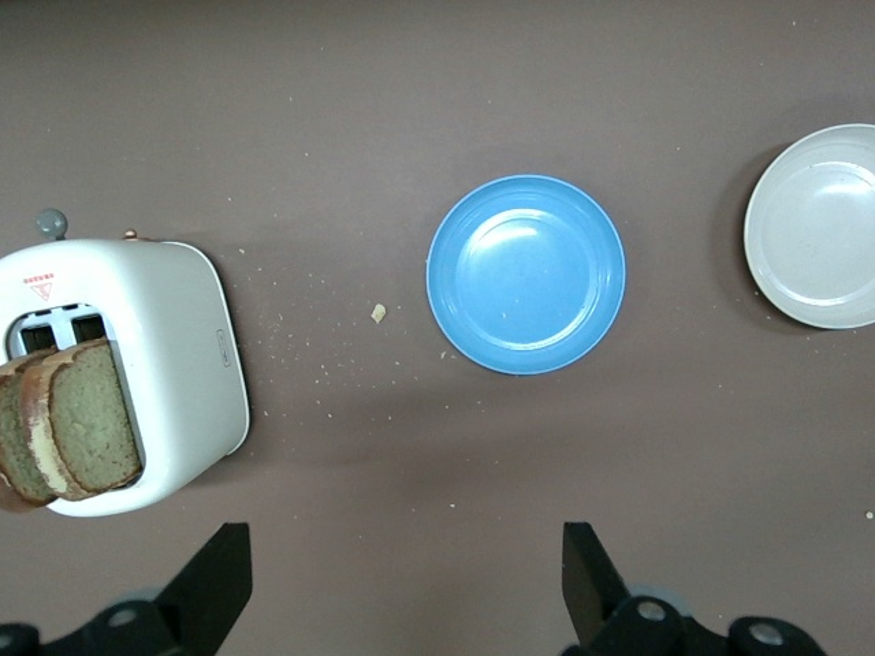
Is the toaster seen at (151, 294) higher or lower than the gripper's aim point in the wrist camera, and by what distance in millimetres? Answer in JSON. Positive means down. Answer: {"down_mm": -71}
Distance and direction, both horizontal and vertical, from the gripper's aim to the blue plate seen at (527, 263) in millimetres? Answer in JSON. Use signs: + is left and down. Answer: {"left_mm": -97, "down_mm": -101}
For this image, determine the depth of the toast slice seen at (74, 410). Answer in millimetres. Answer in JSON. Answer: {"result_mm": 368}
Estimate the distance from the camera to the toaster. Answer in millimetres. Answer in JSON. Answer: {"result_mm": 425}
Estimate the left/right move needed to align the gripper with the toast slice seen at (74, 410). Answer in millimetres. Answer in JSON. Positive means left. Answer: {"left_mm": 247}
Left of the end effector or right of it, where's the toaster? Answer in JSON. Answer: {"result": "left"}
